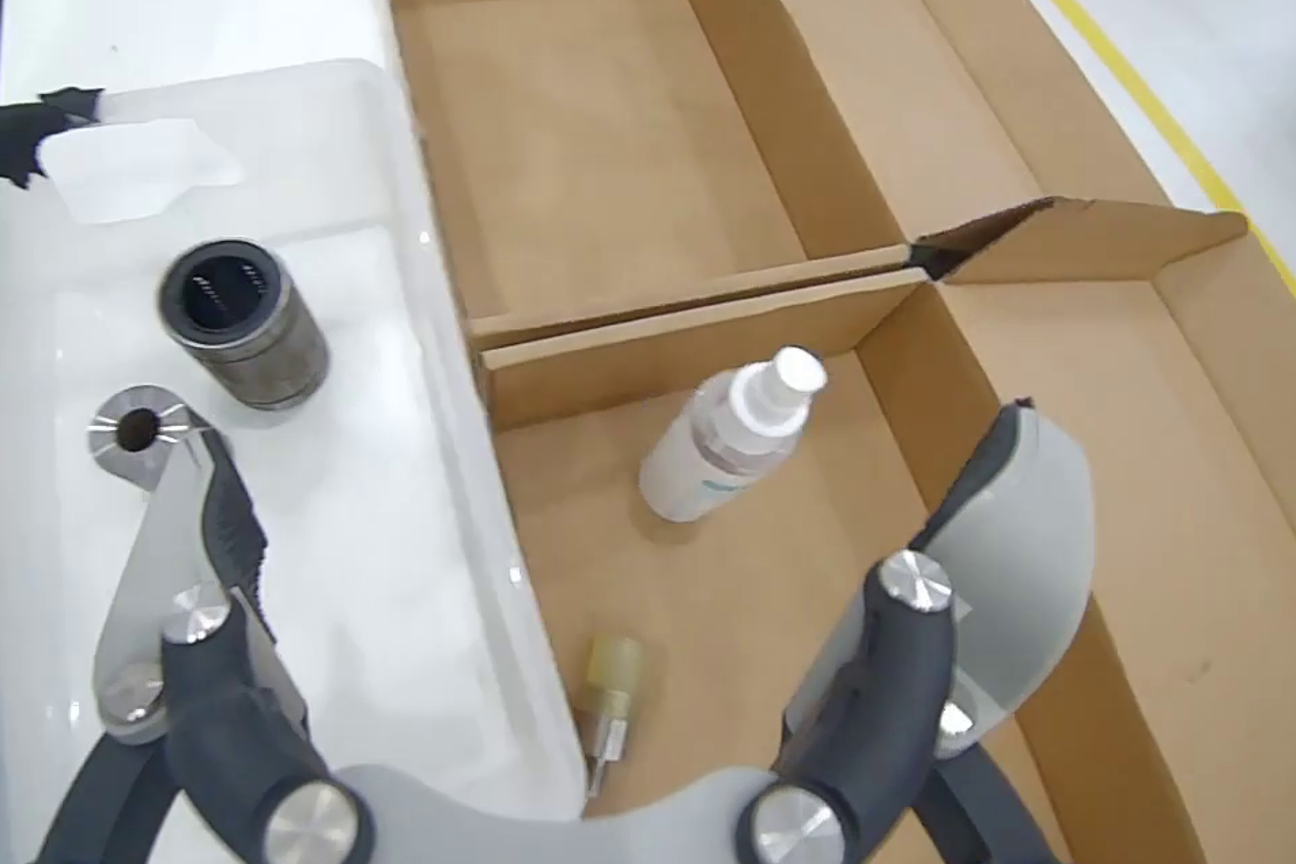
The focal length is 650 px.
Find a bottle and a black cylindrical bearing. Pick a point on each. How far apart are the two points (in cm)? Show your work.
Bottle: pixel (743, 422), depth ~ 20.7 cm
Black cylindrical bearing: pixel (229, 302), depth ~ 28.7 cm
Offset across the image ~ 21.4 cm
Depth offset = 28.7 - 20.7 = 8.0 cm
Straight-line distance = sqrt(offset across the image**2 + depth offset**2) = sqrt(21.4**2 + 8.0**2) = 22.8 cm
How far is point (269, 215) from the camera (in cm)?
32.5
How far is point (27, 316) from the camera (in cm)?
31.3
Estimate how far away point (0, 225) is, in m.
0.28
